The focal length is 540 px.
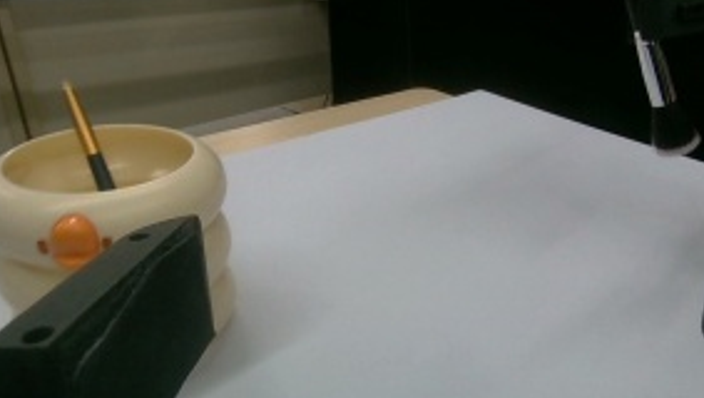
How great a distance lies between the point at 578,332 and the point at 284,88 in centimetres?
172.7

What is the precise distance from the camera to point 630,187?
460mm

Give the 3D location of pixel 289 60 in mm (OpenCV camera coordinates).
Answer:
(-210, -478, 1898)

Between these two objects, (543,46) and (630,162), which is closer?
(630,162)

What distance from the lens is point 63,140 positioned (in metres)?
0.275

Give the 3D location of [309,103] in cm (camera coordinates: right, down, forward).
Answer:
(-15.2, -35.6, 203.1)

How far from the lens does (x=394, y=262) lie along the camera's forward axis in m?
0.356

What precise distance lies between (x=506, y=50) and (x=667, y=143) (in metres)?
1.081

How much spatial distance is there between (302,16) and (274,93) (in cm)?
27.8

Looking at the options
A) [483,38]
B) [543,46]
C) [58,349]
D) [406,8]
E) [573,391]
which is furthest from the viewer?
[406,8]

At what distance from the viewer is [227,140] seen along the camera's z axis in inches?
23.01

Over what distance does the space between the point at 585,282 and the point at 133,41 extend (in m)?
1.460

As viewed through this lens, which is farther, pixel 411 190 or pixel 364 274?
pixel 411 190

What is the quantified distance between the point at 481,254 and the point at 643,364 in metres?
0.123

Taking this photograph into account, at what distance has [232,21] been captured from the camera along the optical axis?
1687mm

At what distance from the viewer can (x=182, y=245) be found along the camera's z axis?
8.2cm

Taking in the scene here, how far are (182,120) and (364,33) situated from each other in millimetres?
618

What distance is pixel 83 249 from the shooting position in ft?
0.705

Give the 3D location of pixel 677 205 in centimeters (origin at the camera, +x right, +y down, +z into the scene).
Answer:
(27.6, 0.5, 43.3)

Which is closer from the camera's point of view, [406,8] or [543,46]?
[543,46]

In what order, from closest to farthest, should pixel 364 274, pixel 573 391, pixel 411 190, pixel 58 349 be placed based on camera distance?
pixel 58 349, pixel 573 391, pixel 364 274, pixel 411 190

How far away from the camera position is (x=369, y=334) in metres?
0.295

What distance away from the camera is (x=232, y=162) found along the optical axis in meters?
0.484
